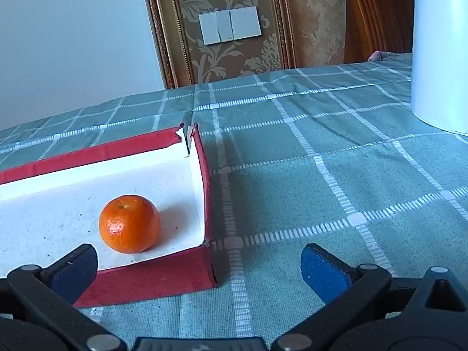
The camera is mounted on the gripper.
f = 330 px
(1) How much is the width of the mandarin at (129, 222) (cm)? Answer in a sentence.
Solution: That'd be about 4.4 centimeters.
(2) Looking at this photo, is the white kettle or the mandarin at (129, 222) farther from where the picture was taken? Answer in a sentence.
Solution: It would be the white kettle.
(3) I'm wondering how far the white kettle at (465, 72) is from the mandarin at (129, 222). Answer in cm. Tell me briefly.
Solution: Just about 37.2 centimeters.
